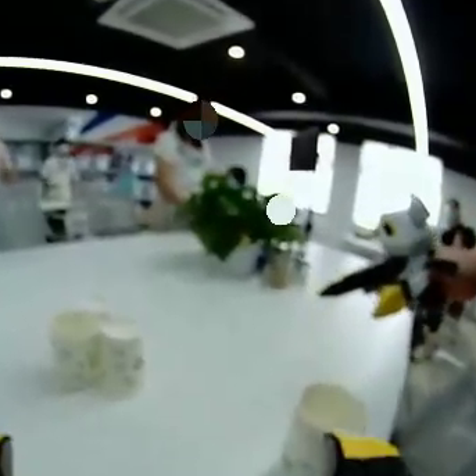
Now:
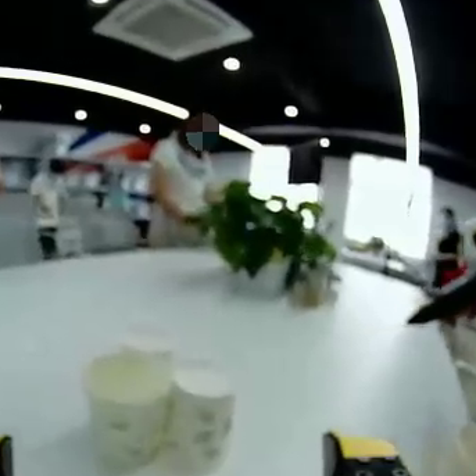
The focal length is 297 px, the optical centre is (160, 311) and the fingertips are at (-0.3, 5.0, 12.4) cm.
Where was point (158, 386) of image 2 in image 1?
[92, 332]
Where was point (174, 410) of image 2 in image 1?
[100, 347]
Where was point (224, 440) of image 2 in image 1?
[137, 372]
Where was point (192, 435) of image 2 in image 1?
[113, 365]
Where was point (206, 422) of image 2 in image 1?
[119, 356]
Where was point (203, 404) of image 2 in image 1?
[116, 344]
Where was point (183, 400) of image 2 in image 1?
[104, 340]
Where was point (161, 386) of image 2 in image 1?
[93, 332]
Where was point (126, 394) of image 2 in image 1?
[72, 335]
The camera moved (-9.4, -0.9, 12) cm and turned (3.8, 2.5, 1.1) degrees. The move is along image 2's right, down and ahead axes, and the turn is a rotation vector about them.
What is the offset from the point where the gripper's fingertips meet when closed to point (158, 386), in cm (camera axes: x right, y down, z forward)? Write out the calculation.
Match in image 1: (92, 332)
Lens distortion: small
Without the rotation = (92, 332) rotated by (-3.8, -2.5, -1.1) degrees = (78, 354)
Shift in x = 78 − 158 = -80 px
Pixels from centre = 78 − 160 = -82 px
Depth = (focal length × move right − pixels from centre × move ahead) / shift = (297 × (-9.4) − (-82) × 12) / (-80) = (-2791.8 − (-984)) / (-80) = -1807.8 / (-80) = 22.6 cm
Right of the camera = (x − centre x) × depth / focal length = (158 − 160) × 22.6 / 297 = -0.2 cm
Down from the camera = (y − centre y) × depth / focal length = (386 − 311) × 22.6 / 297 = 5.7 cm
From the fingertips = (right, down, depth) − fingertips = (-0.2, 5.7, 22.6) − (-0.3, 5.0, 12.4) = (0.1, 0.7, 10.2) cm
Would closing now pinch that exact spot? no
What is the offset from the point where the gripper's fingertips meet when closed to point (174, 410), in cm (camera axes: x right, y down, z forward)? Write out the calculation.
Match in image 1: (100, 347)
Lens distortion: small
Without the rotation = (100, 347) rotated by (-3.8, -2.5, -1.1) degrees = (87, 369)
Shift in x = 87 − 174 = -87 px
Pixels from centre = 87 − 160 = -73 px
Depth = (focal length × move right − pixels from centre × move ahead) / shift = (297 × (-9.4) − (-73) × 12) / (-87) = (-2791.8 − (-876)) / (-87) = -1915.8 / (-87) = 22.0 cm
Right of the camera ≈ 1.0 cm
Down from the camera ≈ 7.6 cm
From the fingertips = (right, down, depth) − fingertips = (1.0, 7.6, 22.0) − (-0.3, 5.0, 12.4) = (1.3, 2.6, 9.6) cm
Would closing now pinch that exact spot? no
